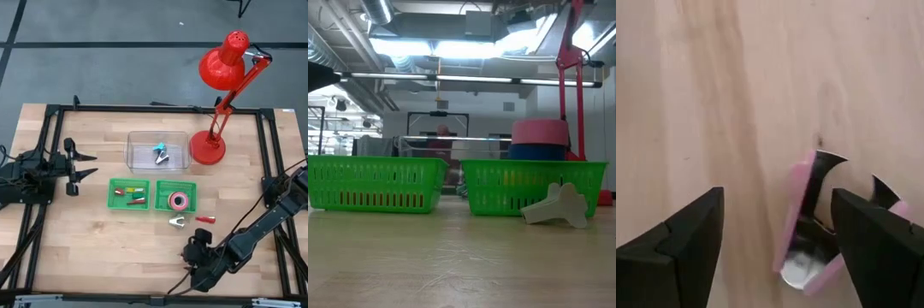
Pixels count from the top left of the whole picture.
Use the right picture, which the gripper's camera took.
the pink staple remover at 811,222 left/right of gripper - Right.
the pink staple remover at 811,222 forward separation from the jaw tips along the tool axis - 0.009 m.
